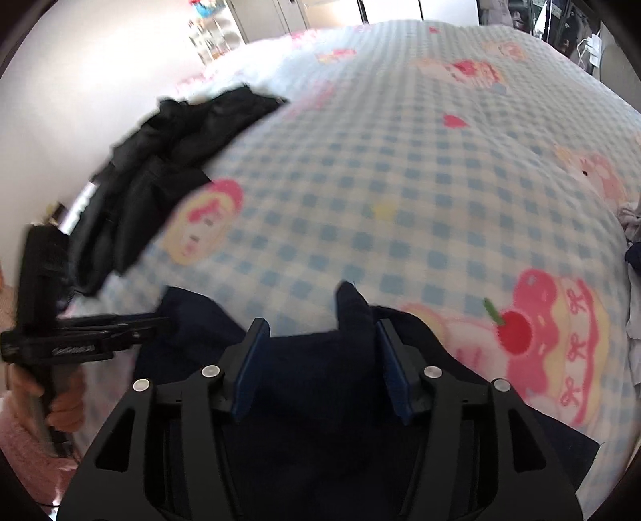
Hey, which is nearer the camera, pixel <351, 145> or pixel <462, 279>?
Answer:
pixel <462, 279>
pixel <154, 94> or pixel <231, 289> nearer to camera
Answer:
pixel <231, 289>
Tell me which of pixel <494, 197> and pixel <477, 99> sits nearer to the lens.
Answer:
pixel <494, 197>
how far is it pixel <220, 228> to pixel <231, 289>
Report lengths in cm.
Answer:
~8.2 cm
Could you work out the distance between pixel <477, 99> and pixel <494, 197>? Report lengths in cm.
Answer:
~25.7 cm
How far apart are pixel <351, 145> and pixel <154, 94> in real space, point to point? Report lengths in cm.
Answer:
~234.9 cm
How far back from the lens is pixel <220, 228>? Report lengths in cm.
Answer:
~24.6 cm
